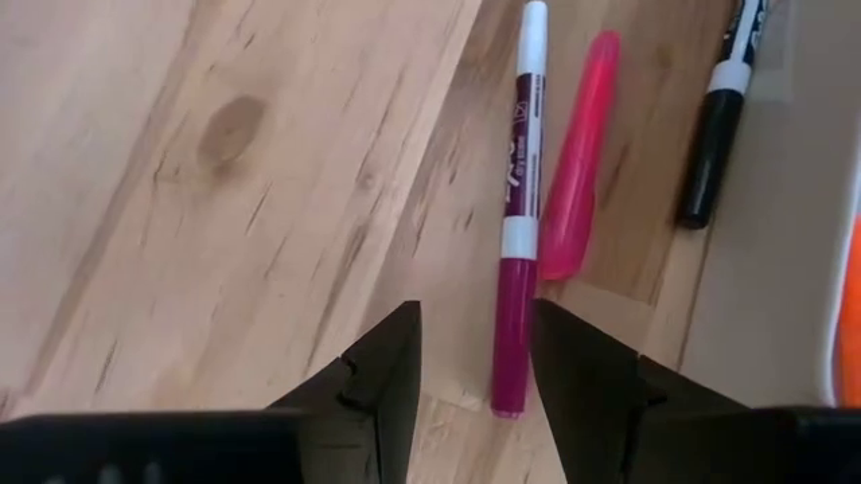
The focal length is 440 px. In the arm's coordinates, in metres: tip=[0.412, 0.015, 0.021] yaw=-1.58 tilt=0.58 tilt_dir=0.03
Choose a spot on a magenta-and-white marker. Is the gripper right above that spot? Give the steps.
Magenta-and-white marker: pixel (513, 230)
Spot straight below the gripper: (474, 321)
Gap right in the image ≈ 0.012 m
Gap up in the image ≈ 0.027 m
Image right, in the arm's axes = (cos(yaw), sin(yaw)) = (cos(-1.58), sin(-1.58)) = (-0.009, -1.000)
Image up, in the arm's axes = (-sin(yaw), cos(yaw)) = (1.000, -0.009)
Move = gap right × image right + gap up × image up = 0.012 × (-0.009, -1.000) + 0.027 × (1.000, -0.009) = (0.027, -0.012) m
Target = tip + move = (0.412, 0.015) + (0.027, -0.012) = (0.439, 0.003) m
Distance to move = √(0.027² + (-0.012)²) = 0.030 m
Lined up (within 0.02 m)? 0.030 ≥ 0.02, so no
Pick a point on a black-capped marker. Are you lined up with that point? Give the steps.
Black-capped marker: pixel (716, 109)
Spot straight below the gripper: (474, 321)
Gap right in the image ≈ 0.079 m
Gap up in the image ≈ 0.069 m
Image right, in the arm's axes = (cos(yaw), sin(yaw)) = (cos(-1.58), sin(-1.58)) = (-0.009, -1.000)
Image up, in the arm's axes = (-sin(yaw), cos(yaw)) = (1.000, -0.009)
Move = gap right × image right + gap up × image up = 0.079 × (-0.009, -1.000) + 0.069 × (1.000, -0.009) = (0.068, -0.080) m
Target = tip + move = (0.412, 0.015) + (0.068, -0.080) = (0.480, -0.065) m
Distance to move = √(0.068² + (-0.080)²) = 0.105 m
Lined up (within 0.02 m)? 0.105 ≥ 0.02, so no
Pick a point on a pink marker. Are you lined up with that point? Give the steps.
Pink marker: pixel (577, 153)
Spot straight below the gripper: (474, 321)
Gap right in the image ≈ 0.033 m
Gap up in the image ≈ 0.052 m
Image right, in the arm's axes = (cos(yaw), sin(yaw)) = (cos(-1.58), sin(-1.58)) = (-0.009, -1.000)
Image up, in the arm's axes = (-sin(yaw), cos(yaw)) = (1.000, -0.009)
Move = gap right × image right + gap up × image up = 0.033 × (-0.009, -1.000) + 0.052 × (1.000, -0.009) = (0.052, -0.033) m
Target = tip + move = (0.412, 0.015) + (0.052, -0.033) = (0.464, -0.018) m
Distance to move = √(0.052² + (-0.033)²) = 0.062 m
Lined up (within 0.02 m)? 0.062 ≥ 0.02, so no
